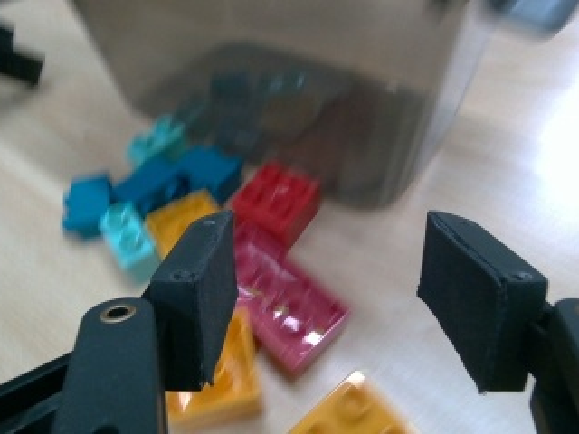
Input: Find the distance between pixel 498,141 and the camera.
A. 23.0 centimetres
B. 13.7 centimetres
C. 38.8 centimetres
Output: A. 23.0 centimetres
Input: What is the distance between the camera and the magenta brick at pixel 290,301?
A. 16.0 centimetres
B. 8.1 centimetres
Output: A. 16.0 centimetres
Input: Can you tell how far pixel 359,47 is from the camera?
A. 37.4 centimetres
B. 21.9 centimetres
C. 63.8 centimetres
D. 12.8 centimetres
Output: D. 12.8 centimetres
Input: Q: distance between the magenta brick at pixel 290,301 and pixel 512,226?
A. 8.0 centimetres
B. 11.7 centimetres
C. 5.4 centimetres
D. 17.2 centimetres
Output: B. 11.7 centimetres
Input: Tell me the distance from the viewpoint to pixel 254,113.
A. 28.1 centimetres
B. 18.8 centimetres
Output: B. 18.8 centimetres
